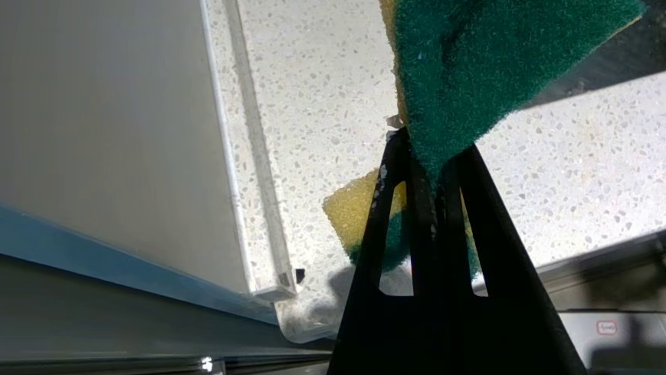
Tell me the distance from the viewpoint to pixel (186, 51).
(A) 268 millimetres (B) 179 millimetres
Answer: A
How much distance separates the camera from pixel (628, 208)?
(A) 285 millimetres (B) 142 millimetres
Answer: A
distance pixel (228, 249) and pixel (195, 55)
(A) 75 millimetres (B) 110 millimetres
Answer: B
Depth check: is pixel (302, 24) in front of pixel (228, 249) from the camera's point of view?
(A) Yes (B) No
Answer: B
